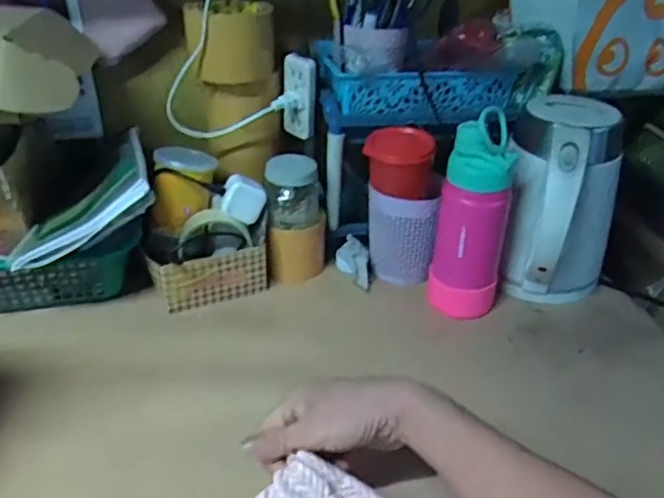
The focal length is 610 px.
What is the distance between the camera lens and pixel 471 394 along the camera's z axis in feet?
2.09

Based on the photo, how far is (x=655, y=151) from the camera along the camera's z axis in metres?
0.86

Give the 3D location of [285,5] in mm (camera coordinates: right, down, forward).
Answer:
(-59, -310, 774)

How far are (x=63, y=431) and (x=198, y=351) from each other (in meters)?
0.16

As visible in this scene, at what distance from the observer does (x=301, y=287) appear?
29.67 inches

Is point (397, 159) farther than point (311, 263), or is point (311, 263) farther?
point (311, 263)

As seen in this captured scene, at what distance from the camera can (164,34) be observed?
75.7cm

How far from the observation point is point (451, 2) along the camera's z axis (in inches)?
29.52

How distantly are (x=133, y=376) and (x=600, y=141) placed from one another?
0.56m

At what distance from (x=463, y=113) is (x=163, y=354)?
0.46 metres

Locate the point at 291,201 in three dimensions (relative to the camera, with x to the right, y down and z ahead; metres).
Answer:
(-0.047, -0.056, 0.713)

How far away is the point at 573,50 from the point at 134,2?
53.0 centimetres

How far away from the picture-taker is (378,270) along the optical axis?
753mm

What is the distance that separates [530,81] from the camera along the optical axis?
737 mm

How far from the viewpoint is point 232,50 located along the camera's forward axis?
710 millimetres

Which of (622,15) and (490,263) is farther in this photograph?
(622,15)

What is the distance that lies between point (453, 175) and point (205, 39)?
317 mm

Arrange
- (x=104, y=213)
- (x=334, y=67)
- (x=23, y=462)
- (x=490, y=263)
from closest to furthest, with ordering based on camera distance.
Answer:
(x=23, y=462)
(x=104, y=213)
(x=490, y=263)
(x=334, y=67)

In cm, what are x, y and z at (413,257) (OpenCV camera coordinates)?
(9.7, 1.0, 71.5)

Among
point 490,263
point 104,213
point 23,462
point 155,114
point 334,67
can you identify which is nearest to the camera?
point 23,462

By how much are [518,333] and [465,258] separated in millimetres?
106

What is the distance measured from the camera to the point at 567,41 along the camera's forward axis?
730mm

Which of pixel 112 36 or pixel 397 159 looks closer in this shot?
pixel 397 159
